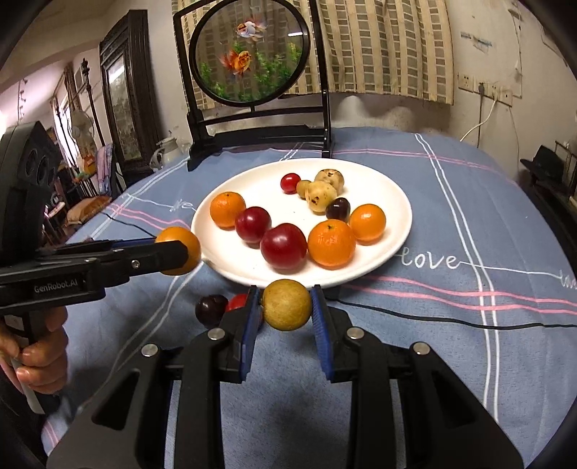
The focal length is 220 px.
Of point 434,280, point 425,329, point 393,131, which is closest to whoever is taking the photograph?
point 425,329

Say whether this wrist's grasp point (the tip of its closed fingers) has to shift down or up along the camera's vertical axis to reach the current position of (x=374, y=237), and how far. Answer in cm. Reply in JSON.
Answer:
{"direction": "up", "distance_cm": 3.5}

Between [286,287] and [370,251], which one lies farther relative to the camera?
[370,251]

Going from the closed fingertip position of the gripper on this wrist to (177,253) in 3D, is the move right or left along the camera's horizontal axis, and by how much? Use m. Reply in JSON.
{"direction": "left", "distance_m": 0.072}

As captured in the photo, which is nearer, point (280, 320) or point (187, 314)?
point (280, 320)

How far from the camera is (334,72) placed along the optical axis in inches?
30.35

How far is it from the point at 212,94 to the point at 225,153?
0.162m

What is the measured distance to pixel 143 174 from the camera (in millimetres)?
1412

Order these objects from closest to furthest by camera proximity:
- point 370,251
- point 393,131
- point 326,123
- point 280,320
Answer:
point 280,320
point 370,251
point 326,123
point 393,131

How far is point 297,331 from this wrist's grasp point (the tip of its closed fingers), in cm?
5.2

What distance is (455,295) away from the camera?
15.0cm

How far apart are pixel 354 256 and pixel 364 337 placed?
0.138 meters

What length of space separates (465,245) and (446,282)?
64 millimetres

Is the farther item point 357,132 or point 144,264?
point 357,132

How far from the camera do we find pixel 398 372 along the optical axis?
6.2cm

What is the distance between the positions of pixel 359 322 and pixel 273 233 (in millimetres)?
103

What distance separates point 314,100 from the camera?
91.3 centimetres

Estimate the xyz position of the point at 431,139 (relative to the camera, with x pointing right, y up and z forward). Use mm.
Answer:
(364, 240, 430)

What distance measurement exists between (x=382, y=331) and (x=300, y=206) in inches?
7.49

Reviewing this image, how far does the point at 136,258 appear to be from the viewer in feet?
0.346

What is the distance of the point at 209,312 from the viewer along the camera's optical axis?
162 mm

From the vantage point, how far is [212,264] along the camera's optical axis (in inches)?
7.33

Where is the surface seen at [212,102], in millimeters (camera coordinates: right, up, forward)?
(-402, 731, 1019)

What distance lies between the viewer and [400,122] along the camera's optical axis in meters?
0.856

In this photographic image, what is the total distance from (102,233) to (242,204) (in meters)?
0.322

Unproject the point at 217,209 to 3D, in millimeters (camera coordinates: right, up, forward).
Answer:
(-80, 31, 254)

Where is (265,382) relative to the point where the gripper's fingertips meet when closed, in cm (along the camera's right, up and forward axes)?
(-1.6, -6.9, 0.4)
